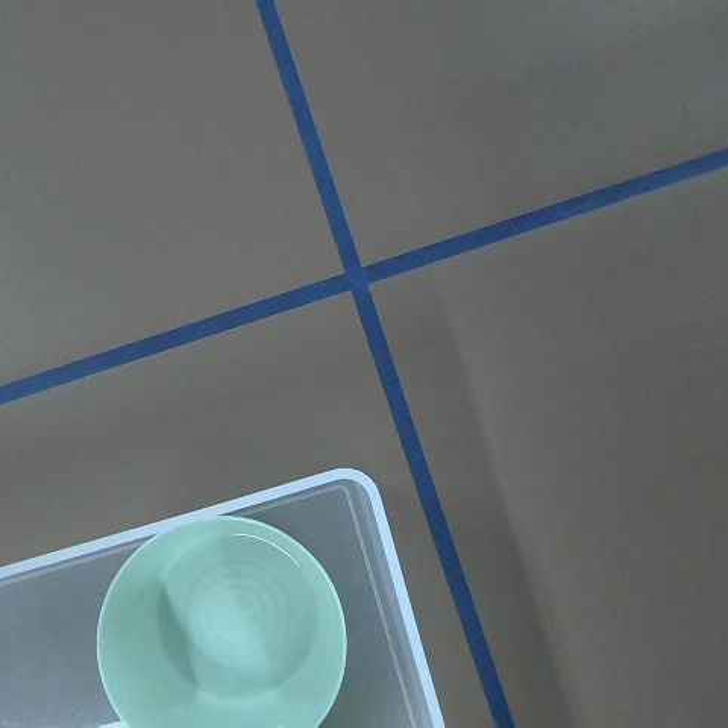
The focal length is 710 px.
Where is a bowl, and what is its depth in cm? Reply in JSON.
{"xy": [222, 621], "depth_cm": 37.9}
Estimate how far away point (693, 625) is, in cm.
37.8
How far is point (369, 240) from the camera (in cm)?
39.5
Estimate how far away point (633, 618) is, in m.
0.38
